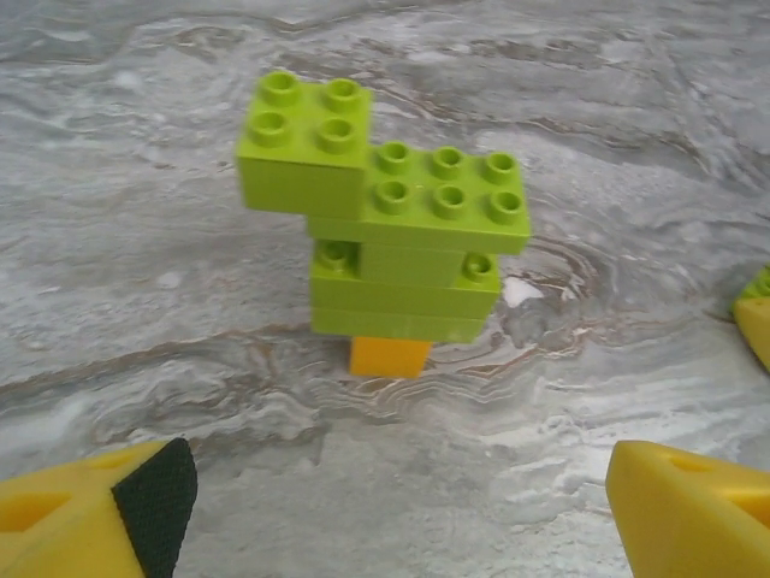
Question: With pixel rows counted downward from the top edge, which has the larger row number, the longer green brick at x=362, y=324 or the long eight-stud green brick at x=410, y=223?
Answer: The longer green brick

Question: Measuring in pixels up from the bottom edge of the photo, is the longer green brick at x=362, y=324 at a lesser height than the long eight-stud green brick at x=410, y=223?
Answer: Yes

